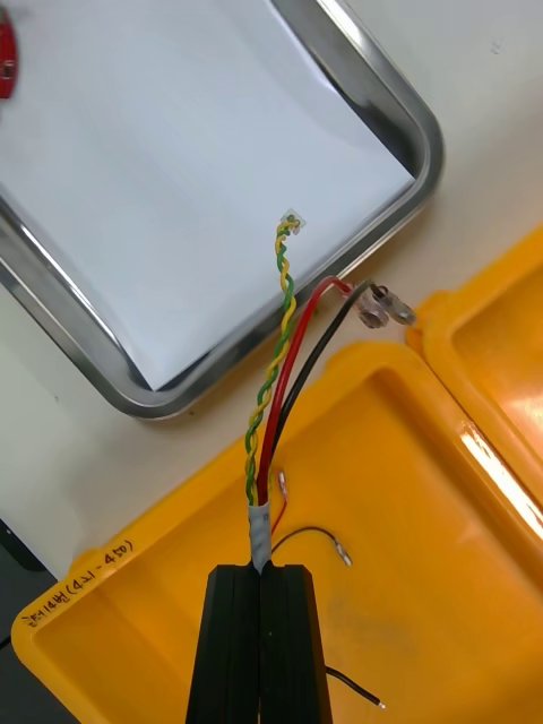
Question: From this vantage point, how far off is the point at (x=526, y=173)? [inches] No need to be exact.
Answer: 11 in from the camera.

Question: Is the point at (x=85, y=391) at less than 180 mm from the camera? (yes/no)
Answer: no

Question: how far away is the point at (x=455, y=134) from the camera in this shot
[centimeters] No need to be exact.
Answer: Roughly 28 cm from the viewpoint.

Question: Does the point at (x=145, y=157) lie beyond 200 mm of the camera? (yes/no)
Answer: yes

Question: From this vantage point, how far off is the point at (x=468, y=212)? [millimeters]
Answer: That's 283 mm.

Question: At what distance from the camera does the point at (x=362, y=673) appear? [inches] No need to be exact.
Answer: Around 13 in.

